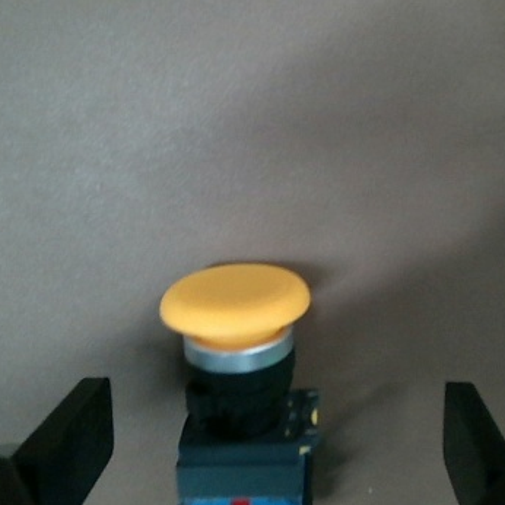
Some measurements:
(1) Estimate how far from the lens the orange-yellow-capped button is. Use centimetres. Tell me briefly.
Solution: Roughly 14.9 cm from the viewpoint.
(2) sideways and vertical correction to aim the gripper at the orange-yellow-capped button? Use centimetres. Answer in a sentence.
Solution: Slide 1.1 cm to the left and 3.0 cm up.
